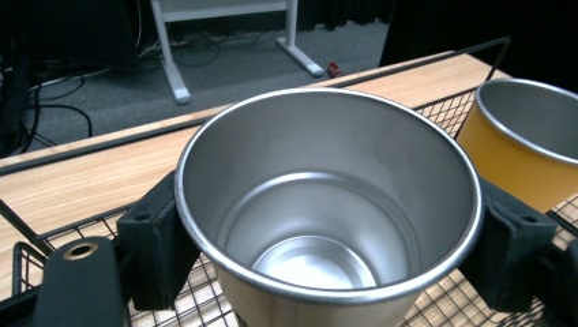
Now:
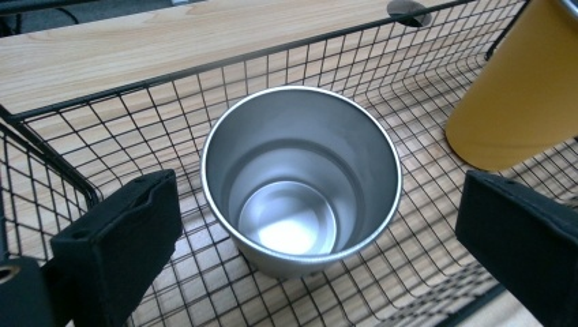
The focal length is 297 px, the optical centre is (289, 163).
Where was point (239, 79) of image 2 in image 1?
hidden
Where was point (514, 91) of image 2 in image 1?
hidden
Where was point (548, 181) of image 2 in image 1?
hidden
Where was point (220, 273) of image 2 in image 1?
out of view
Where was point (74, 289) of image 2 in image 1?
on the gripper
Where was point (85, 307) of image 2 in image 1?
on the gripper
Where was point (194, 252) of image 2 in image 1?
out of view
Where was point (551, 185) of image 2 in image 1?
hidden
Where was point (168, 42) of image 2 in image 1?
[172, 148]
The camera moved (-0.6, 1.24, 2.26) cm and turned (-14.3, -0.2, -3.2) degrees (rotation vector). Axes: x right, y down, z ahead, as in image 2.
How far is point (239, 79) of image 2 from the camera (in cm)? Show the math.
Same point in image 1: hidden, so can't triangulate
Depth by eye: about 24.7 cm
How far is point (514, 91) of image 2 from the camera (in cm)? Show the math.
Same point in image 1: hidden, so can't triangulate
Depth by eye: about 16.8 cm
